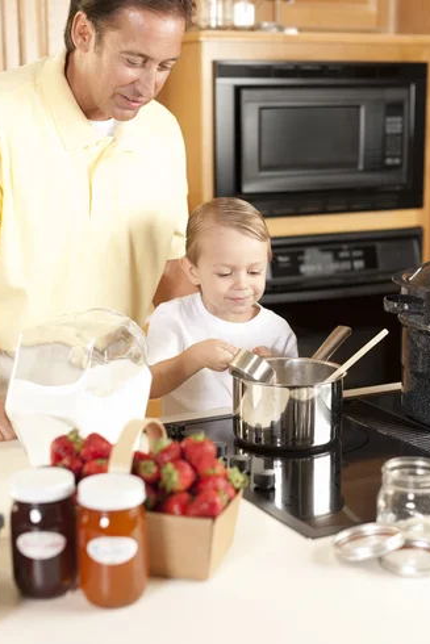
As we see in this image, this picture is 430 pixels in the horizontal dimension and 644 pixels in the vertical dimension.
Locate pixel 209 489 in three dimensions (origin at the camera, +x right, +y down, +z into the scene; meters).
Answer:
(-0.01, 0.18, 1.11)

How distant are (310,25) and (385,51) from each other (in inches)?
10.8

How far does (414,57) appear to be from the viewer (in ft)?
10.8

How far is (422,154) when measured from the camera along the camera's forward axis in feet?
11.1

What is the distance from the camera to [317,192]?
3.18 meters

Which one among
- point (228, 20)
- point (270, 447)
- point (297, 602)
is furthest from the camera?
point (228, 20)

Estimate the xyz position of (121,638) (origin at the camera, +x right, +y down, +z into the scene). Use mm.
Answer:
(-90, 305, 1002)

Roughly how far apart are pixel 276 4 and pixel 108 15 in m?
1.58

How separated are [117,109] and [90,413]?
2.49 ft

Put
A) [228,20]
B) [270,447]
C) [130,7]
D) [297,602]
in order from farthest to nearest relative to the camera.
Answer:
[228,20] → [130,7] → [270,447] → [297,602]

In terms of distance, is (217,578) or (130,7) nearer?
(217,578)

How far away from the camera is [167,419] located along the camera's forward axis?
1718mm

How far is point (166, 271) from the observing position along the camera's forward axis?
2.27 meters

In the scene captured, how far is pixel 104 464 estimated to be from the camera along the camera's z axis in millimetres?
1140

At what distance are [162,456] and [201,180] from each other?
77.7 inches

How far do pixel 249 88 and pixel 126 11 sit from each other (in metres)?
1.27

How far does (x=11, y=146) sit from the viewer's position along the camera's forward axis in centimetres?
192

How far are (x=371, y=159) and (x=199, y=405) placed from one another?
5.15ft

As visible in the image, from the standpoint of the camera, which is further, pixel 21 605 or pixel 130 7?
pixel 130 7

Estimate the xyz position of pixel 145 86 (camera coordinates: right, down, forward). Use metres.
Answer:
(-0.12, -0.42, 1.85)

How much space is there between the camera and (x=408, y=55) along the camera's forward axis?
3.27 m

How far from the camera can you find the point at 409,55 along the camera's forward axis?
3.27 metres
